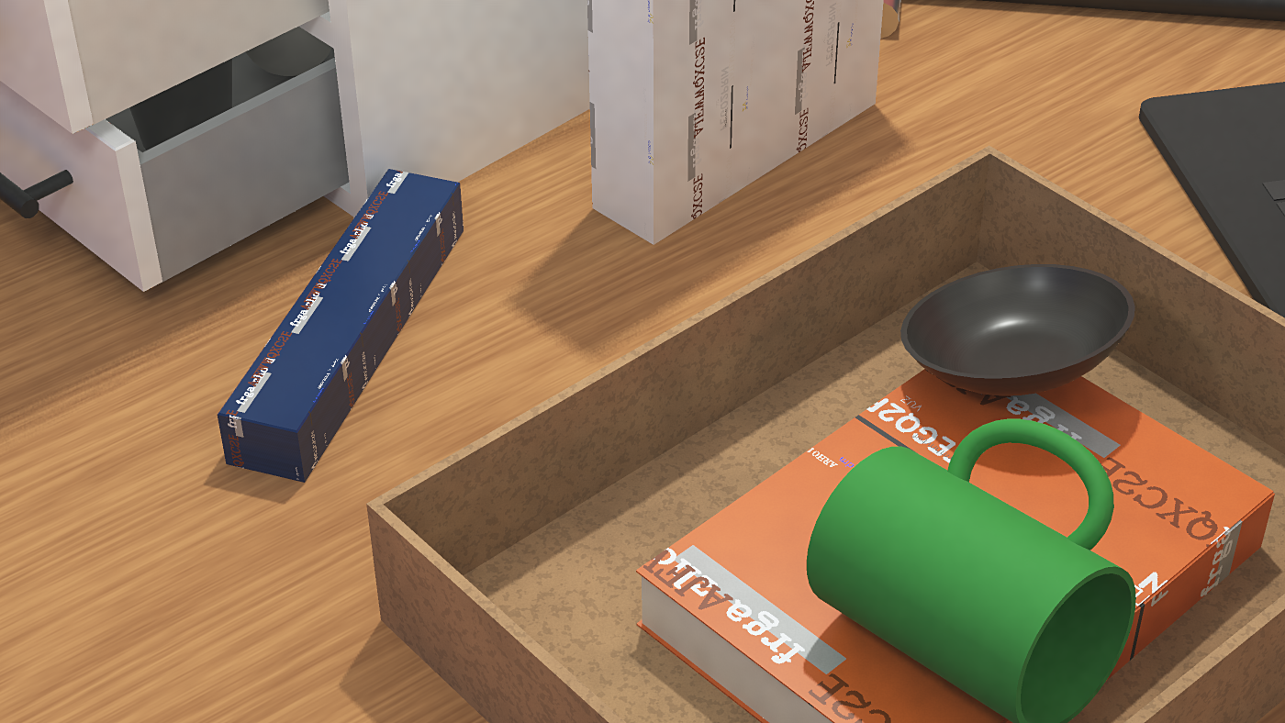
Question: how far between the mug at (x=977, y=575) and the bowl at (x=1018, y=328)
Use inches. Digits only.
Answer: 9.9

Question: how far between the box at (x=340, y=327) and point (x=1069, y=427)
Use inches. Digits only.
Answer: 14.3

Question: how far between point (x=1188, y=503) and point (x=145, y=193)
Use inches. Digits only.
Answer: 21.2

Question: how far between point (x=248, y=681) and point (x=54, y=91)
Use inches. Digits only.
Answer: 12.0

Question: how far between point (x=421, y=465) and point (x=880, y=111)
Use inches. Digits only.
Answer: 15.4

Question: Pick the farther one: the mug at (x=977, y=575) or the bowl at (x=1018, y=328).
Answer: bowl

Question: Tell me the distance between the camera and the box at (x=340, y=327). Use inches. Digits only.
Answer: 43.3

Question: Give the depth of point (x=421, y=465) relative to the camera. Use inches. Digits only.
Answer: 42.2

